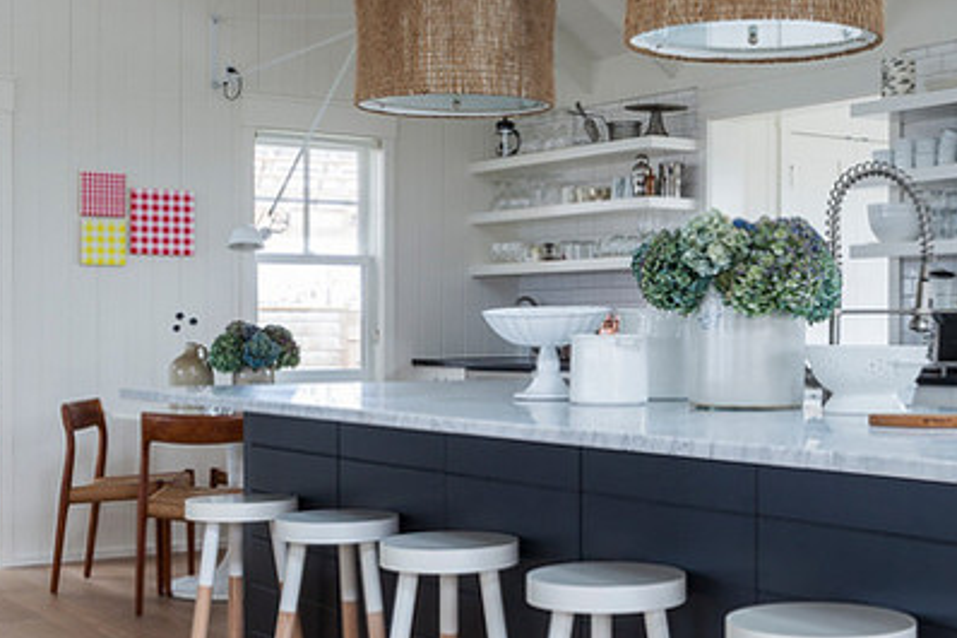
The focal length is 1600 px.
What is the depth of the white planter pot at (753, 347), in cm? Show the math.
Edges: (686, 353), (805, 353)
Physical size ≈ 25.0 cm
Apparent size = 805 - 686 = 119 px
Depth = focal length · physical size / apparent size = 1600 · 25.0 / 119 = 336.1 cm
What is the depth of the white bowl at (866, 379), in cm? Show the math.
Edges: (806, 361), (927, 361)
Physical size ≈ 24.3 cm
Apparent size = 927 - 806 = 121 px
Depth = focal length · physical size / apparent size = 1600 · 24.3 / 121 = 321.3 cm
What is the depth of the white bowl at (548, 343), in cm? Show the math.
Edges: (483, 311), (608, 311)
Physical size ≈ 29.7 cm
Apparent size = 608 - 483 = 125 px
Depth = focal length · physical size / apparent size = 1600 · 29.7 / 125 = 380.2 cm
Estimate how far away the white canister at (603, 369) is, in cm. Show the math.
Edges: (568, 371), (648, 371)
Physical size ≈ 17.5 cm
Apparent size = 648 - 568 = 80 px
Depth = focal length · physical size / apparent size = 1600 · 17.5 / 80 = 350.0 cm
